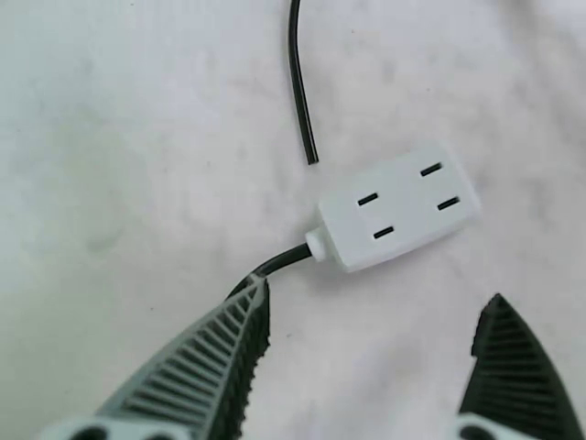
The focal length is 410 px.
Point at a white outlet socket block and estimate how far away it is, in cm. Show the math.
Pixel: (397, 209)
Edge pixels: (326, 236), (465, 176)
Span in pixels = sqrt((465 - 326)^2 + (236 - 176)^2) = 151 px
Real span ≈ 4.6 cm
Depth = focal length * real span / span in pixels = 410 * 4.6 / 151 = 12.5 cm
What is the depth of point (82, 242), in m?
0.169
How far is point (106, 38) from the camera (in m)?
0.172
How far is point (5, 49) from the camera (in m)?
0.181
